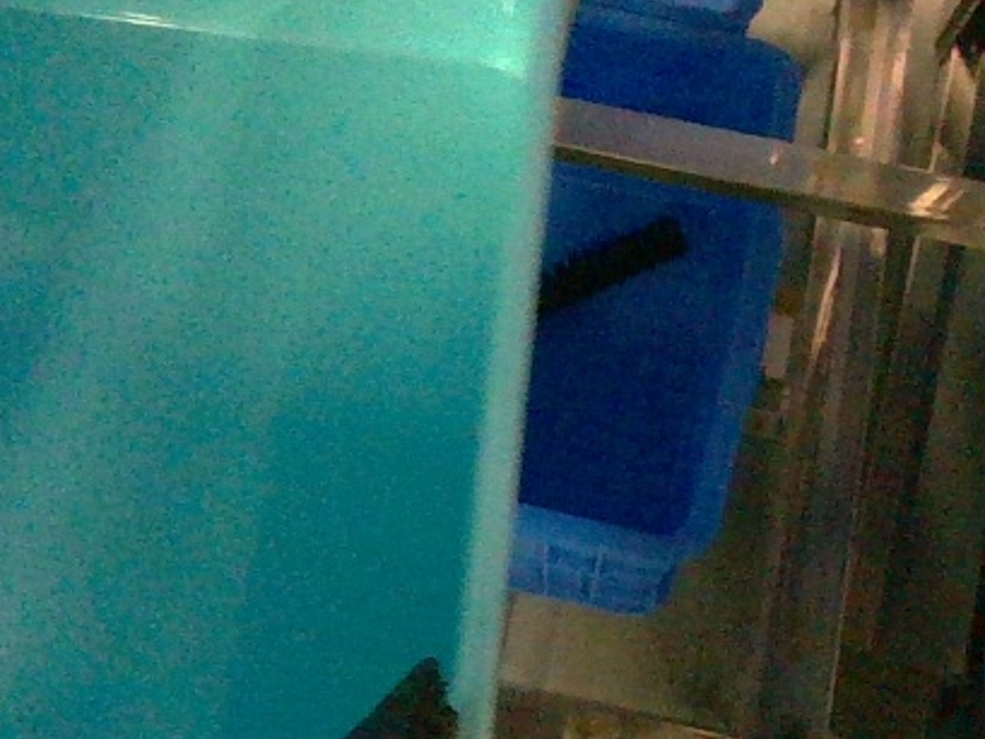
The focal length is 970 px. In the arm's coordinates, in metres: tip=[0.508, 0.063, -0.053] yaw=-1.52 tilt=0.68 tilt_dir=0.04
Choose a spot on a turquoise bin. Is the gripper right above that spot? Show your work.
Turquoise bin: at (184, 152)
Spot straight below the gripper: (661, 660)
Gap right in the picture: about -0.093 m
Gap up in the picture: about 0.096 m
Picture right, in the arm's axes = (cos(yaw), sin(yaw)) = (cos(-1.52), sin(-1.52)) = (0.051, -0.999)
Picture up, in the arm's axes = (-sin(yaw), cos(yaw)) = (0.999, 0.051)
Move = gap right * picture right + gap up * picture up = -0.093 * (0.051, -0.999) + 0.096 * (0.999, 0.051) = (0.091, 0.098) m
New position = tip + move = (0.508, 0.063) + (0.091, 0.098) = (0.599, 0.161) m
Length of the move = sqrt(0.091^2 + 0.098^2) = 0.134 m
Lined up (within 0.02 m)? 0.134 >= 0.02, so no
